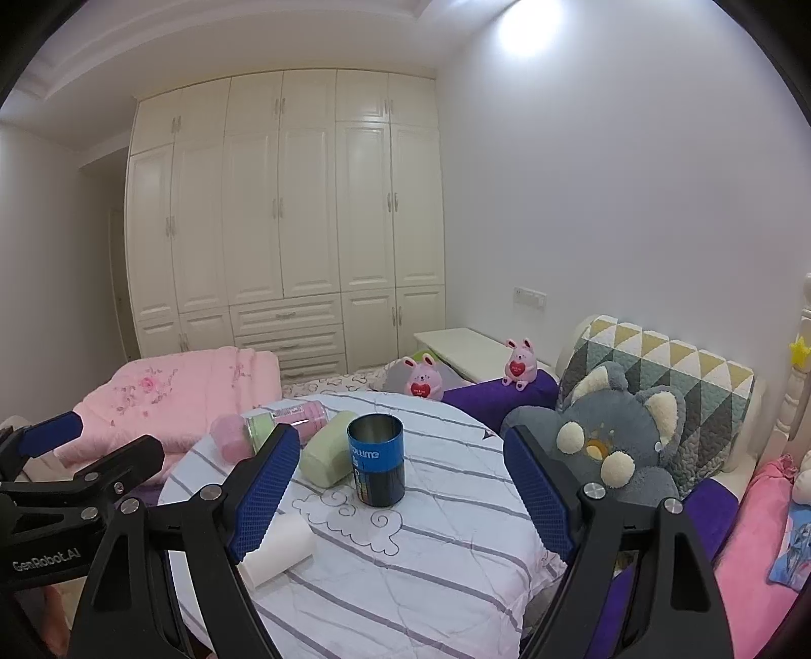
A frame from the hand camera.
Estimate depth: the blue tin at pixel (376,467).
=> Its depth is about 13.1 inches.
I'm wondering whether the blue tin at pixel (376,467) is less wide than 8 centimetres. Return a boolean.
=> true
